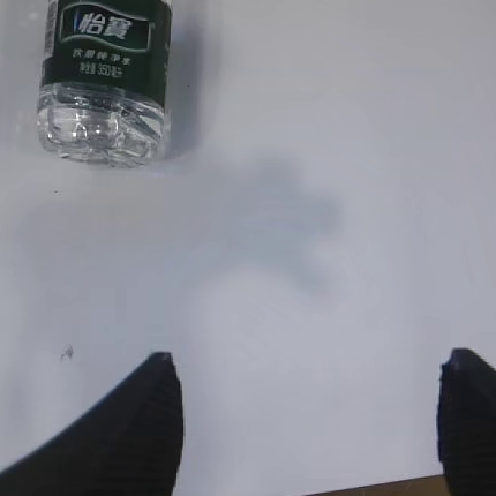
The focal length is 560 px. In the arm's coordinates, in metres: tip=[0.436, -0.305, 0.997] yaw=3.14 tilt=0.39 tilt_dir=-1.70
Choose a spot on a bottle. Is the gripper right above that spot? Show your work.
Bottle: pixel (107, 39)
Spot straight below the gripper: (283, 275)
Error right in the image ≈ -0.085 m
Error up in the image ≈ 0.121 m
Image right, in the arm's axes = (cos(yaw), sin(yaw)) = (cos(3.14), sin(3.14)) = (-1.000, 0.002)
Image up, in the arm's axes = (-sin(yaw), cos(yaw)) = (-0.002, -1.000)
Move = error right · image right + error up · image up = -0.085 · (-1.000, 0.002) + 0.121 · (-0.002, -1.000) = (0.085, -0.121) m
Goal = tip + move = (0.436, -0.305) + (0.085, -0.121) = (0.521, -0.426) m
Distance to move = √(0.085² + (-0.121)²) = 0.148 m
Lined up (within 0.02 m)? 0.148 ≥ 0.02, so no
